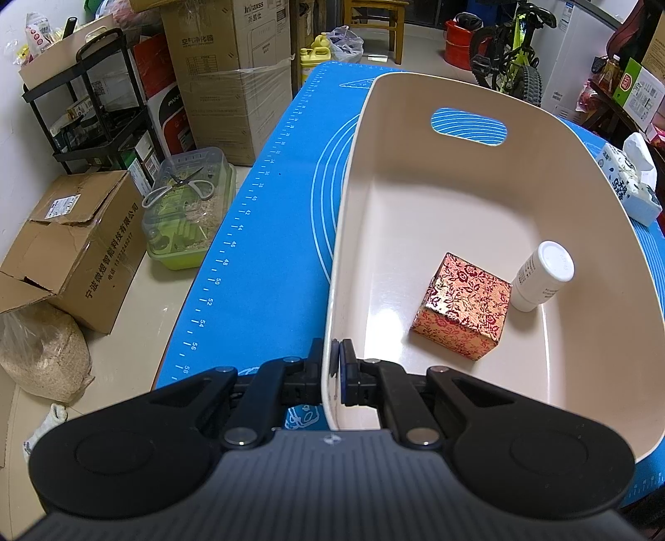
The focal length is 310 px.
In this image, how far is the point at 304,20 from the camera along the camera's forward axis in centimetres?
109.0

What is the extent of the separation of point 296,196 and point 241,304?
0.13 meters

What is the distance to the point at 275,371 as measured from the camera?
93 mm

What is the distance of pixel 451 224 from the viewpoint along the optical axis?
28.9cm

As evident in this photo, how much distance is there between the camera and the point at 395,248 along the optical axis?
0.27 m

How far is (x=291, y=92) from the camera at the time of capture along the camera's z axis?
42.39 inches

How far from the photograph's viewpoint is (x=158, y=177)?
750mm

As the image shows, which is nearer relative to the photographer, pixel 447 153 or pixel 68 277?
pixel 447 153

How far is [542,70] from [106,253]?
1.91 m

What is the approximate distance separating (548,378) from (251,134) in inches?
38.39

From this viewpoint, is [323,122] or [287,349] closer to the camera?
[287,349]

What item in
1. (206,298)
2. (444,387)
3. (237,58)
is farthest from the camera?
(237,58)

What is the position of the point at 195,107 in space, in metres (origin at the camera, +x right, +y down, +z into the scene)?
(-0.446, -0.532, 0.826)

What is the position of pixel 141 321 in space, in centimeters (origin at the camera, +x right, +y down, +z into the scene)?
(-50.9, 13.0, 70.1)

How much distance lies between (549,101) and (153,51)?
1.67 m

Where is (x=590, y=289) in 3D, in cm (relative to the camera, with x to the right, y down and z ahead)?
(20.9, 1.4, 18.8)

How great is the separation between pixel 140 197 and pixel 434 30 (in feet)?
9.72

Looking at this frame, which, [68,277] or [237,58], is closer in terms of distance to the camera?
[68,277]

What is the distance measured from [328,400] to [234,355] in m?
0.14

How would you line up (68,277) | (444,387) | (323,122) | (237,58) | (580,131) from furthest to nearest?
(237,58) > (68,277) > (580,131) > (323,122) > (444,387)

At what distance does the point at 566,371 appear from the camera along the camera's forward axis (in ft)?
0.64

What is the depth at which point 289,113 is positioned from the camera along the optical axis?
0.40 meters

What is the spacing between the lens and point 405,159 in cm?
30.0
